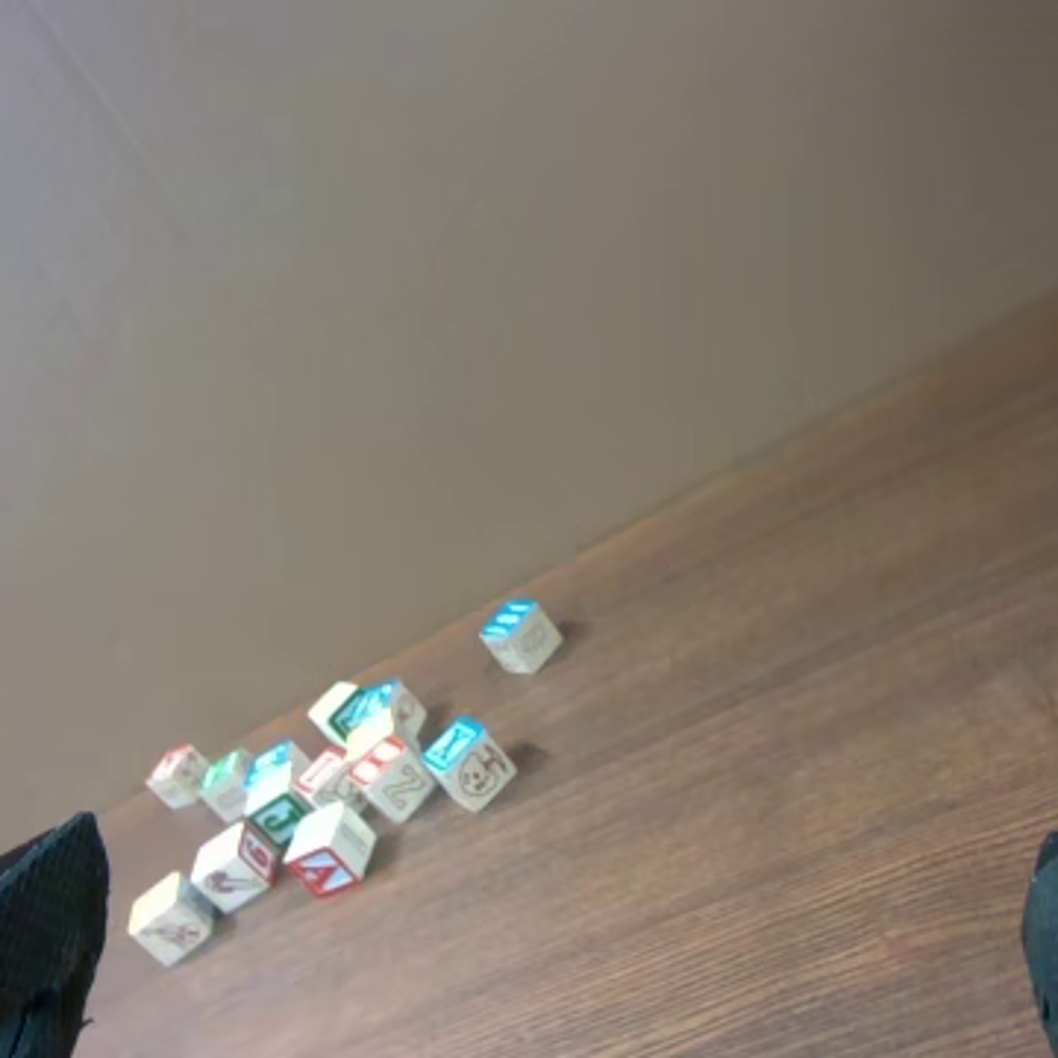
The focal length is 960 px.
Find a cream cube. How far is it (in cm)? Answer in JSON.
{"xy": [233, 871], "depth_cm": 51.3}
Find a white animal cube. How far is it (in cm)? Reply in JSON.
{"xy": [174, 915], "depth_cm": 50.5}
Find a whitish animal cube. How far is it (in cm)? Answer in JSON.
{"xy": [330, 850], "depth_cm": 46.5}
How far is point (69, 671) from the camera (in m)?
0.712
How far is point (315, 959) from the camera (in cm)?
44.0
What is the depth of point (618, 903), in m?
0.361
